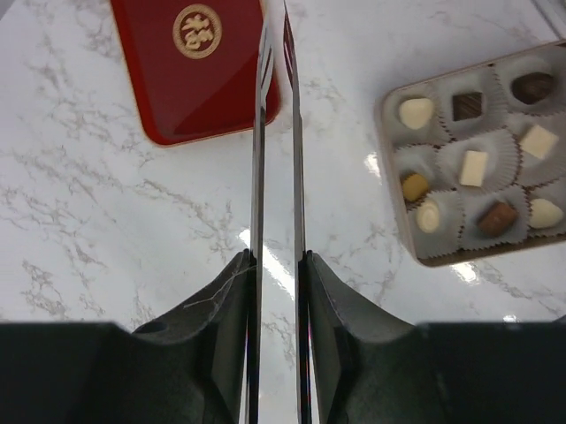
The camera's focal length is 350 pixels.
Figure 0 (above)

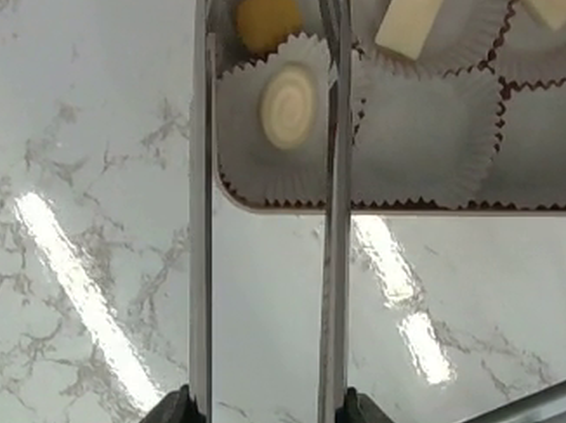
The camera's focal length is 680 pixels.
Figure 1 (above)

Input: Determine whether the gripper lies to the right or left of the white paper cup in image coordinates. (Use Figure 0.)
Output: left
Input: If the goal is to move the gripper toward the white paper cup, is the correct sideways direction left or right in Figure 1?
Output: right
